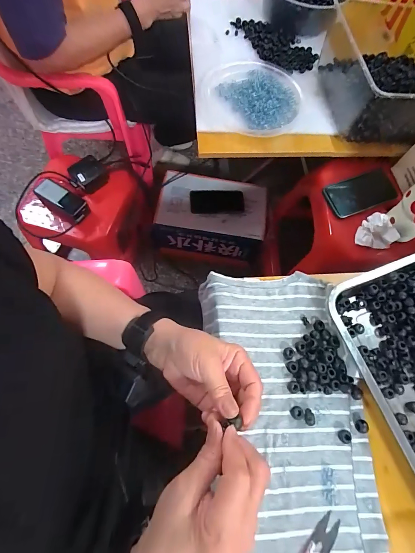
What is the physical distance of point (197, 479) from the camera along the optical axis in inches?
10.82

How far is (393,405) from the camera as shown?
1.396 feet

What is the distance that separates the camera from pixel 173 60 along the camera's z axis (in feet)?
2.505

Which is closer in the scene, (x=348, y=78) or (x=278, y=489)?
(x=278, y=489)

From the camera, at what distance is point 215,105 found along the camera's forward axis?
24.47 inches

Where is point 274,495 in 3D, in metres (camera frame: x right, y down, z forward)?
(0.080, 0.255, 0.389)

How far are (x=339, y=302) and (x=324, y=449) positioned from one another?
19.3cm

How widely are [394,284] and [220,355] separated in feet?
0.992

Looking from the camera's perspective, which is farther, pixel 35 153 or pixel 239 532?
pixel 35 153

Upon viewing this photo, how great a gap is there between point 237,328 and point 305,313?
0.347 ft

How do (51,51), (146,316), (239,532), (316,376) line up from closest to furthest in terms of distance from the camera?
1. (239,532)
2. (146,316)
3. (316,376)
4. (51,51)

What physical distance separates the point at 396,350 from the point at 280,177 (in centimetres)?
74.9

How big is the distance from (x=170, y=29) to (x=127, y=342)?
753mm

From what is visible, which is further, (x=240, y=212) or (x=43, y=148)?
(x=43, y=148)

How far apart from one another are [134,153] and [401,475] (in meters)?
0.881

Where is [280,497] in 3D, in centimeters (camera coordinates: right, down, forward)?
(8.8, 25.8, 39.0)

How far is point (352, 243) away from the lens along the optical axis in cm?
59.5

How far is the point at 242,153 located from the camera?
0.607 m

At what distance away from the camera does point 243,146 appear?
606 mm

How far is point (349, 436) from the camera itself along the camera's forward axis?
399 millimetres

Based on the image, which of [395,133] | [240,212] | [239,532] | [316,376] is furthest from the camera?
[240,212]

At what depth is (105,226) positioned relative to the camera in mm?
787

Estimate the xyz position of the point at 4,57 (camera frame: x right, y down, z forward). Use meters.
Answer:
(-0.409, -0.444, 0.567)
